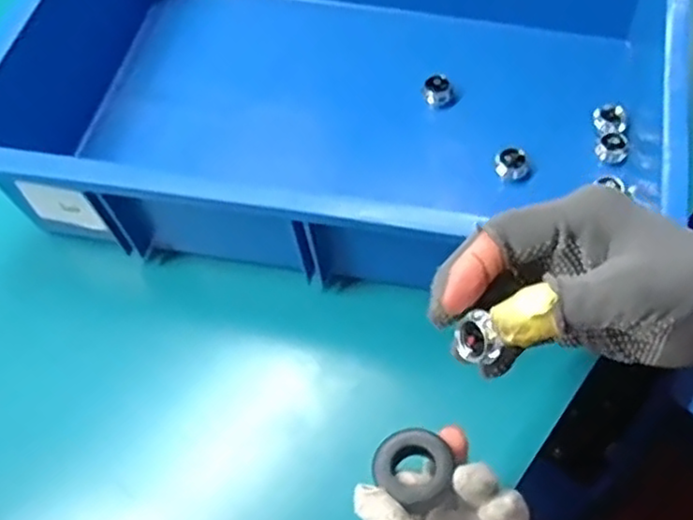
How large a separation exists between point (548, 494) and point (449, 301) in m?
0.625

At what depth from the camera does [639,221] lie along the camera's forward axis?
0.313m

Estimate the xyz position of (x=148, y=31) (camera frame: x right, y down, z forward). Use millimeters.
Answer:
(-153, -180, 646)

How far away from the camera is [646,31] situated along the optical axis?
0.565 meters

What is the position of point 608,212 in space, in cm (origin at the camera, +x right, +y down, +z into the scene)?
(12.3, -2.2, 31.5)

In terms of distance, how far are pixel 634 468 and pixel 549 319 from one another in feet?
2.037

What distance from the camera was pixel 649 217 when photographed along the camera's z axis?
0.314 m

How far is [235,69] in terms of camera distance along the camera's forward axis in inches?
24.01

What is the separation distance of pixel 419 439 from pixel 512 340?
0.214ft

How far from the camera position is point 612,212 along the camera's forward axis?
0.315 meters

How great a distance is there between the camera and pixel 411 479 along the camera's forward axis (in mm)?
310

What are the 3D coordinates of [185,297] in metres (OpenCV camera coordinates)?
(-0.111, 0.031, 0.534)

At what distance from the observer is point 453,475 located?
30.5 centimetres

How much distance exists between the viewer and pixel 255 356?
538mm

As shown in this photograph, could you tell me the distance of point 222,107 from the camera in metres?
0.589

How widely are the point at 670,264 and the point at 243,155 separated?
362mm

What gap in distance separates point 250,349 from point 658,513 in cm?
58.4
